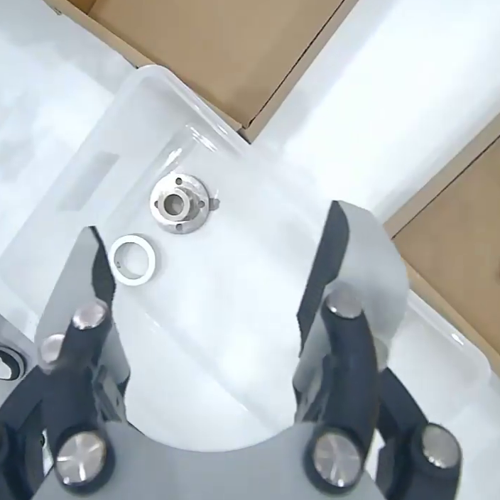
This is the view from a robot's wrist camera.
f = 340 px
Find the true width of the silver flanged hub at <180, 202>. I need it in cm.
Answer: Around 5.4 centimeters, I'd say.
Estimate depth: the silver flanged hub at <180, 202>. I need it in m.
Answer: Roughly 0.316 meters from the viewpoint.
